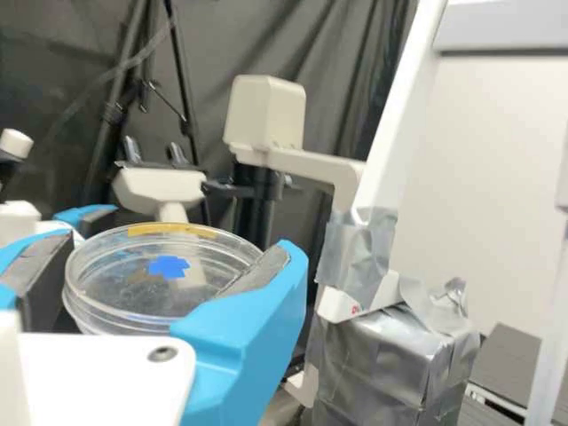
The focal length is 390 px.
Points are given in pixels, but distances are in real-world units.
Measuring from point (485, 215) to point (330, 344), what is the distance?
0.812 metres

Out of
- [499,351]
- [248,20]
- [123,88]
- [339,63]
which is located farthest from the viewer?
[339,63]

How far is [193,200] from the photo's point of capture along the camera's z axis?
605 millimetres

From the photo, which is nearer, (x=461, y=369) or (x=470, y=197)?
(x=461, y=369)

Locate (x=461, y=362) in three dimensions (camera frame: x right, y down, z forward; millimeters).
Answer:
(140, 120, 314)

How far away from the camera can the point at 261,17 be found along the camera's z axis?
91.3cm

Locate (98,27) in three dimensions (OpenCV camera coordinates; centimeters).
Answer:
(-35.1, -34.3, 72.6)

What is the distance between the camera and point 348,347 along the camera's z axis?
0.307 meters

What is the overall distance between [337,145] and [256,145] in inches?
33.70

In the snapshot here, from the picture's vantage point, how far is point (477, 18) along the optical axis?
27.7 centimetres

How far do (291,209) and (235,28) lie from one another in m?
0.511

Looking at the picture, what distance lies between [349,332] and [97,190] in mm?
615

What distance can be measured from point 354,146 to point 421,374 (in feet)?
3.437

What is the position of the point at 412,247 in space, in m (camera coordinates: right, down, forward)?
(0.358, 0.099, 1.115)

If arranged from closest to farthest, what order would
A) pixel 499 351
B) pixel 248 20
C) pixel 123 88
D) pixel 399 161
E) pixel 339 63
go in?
pixel 399 161
pixel 499 351
pixel 123 88
pixel 248 20
pixel 339 63

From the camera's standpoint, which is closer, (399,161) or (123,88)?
(399,161)

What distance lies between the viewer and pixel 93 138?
78.6 cm

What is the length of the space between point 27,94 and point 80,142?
0.389ft

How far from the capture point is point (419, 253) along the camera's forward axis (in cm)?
110.1

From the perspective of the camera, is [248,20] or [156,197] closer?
[156,197]

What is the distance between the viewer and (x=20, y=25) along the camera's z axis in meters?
0.650

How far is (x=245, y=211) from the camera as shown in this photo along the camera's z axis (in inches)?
16.60

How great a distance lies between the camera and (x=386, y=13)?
1164 millimetres
